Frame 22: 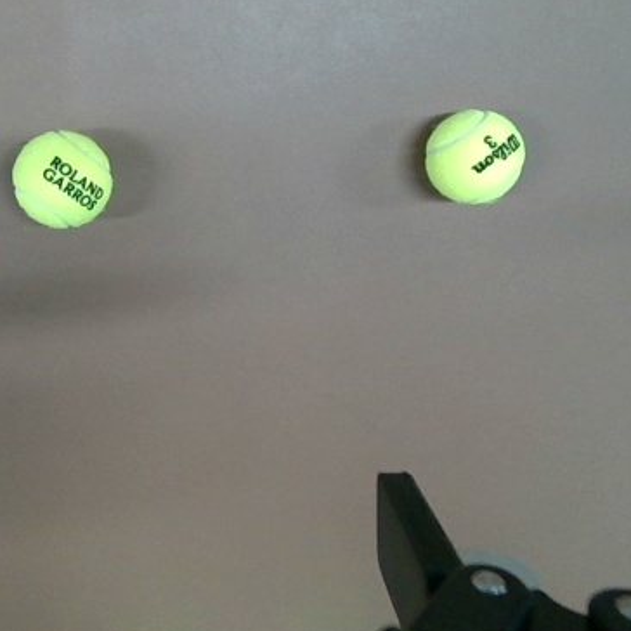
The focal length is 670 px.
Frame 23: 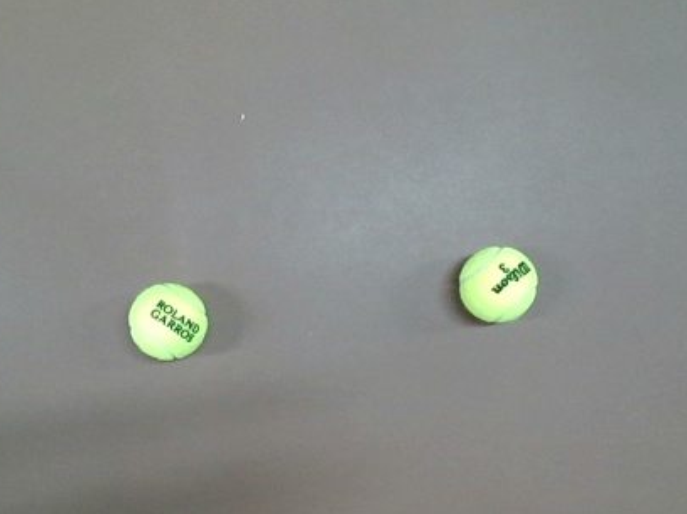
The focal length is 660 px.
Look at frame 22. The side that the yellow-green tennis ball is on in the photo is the right.
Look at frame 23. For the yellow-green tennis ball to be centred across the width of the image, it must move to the right.
